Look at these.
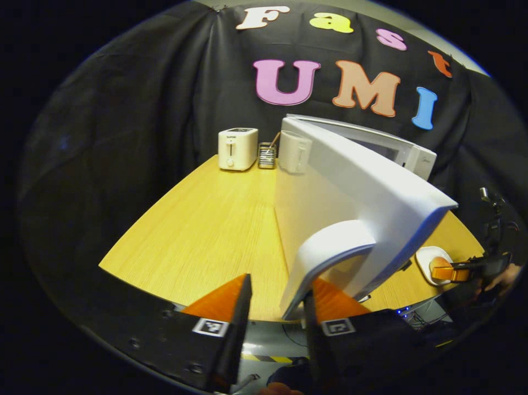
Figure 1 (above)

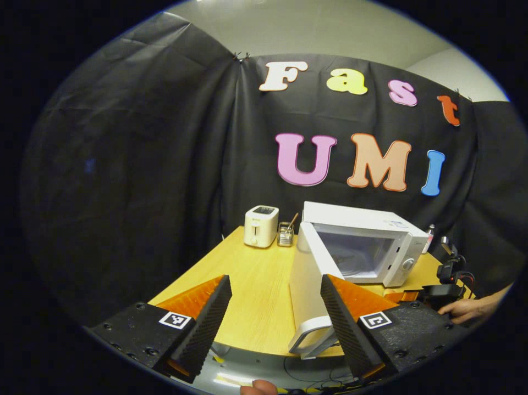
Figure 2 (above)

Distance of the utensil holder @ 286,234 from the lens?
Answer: about 71.2 centimetres
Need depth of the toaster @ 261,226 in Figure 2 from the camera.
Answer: about 65.9 centimetres
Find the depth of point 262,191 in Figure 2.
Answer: about 92.8 centimetres
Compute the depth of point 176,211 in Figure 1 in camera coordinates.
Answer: about 37.6 centimetres
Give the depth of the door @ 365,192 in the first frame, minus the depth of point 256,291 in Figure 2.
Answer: -33.2 centimetres
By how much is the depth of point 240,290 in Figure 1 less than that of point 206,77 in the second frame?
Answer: 55.0 centimetres
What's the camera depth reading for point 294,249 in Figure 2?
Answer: about 68.4 centimetres
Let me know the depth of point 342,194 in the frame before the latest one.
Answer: about 11.4 centimetres
